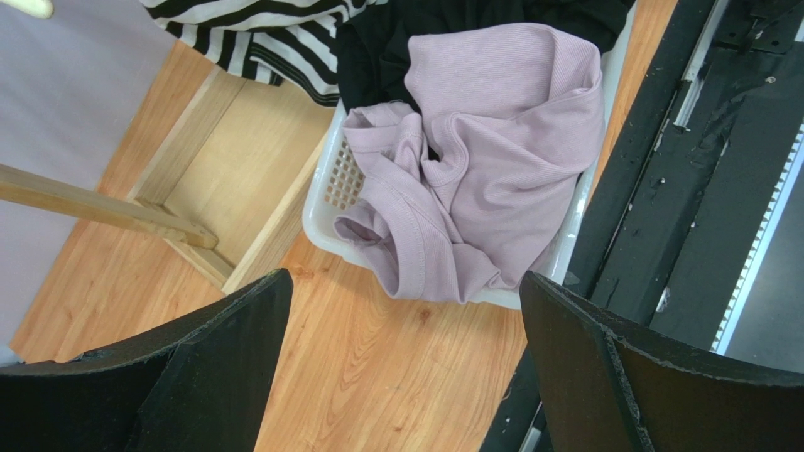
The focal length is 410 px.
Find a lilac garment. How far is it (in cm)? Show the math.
Pixel: (450, 225)
Endpoints: (457, 299), (483, 28)
Apparent span = √((483 − 457)² + (299 − 28)²) = 272 px
True span ≈ 22.7 cm
Distance = focal length × true span / apparent span = 410 × 22.7 / 272 = 34.2 cm
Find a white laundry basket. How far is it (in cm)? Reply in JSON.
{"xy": [336, 186], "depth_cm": 44.9}
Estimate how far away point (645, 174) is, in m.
0.443
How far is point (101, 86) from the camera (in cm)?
61.3
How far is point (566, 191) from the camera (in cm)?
32.3
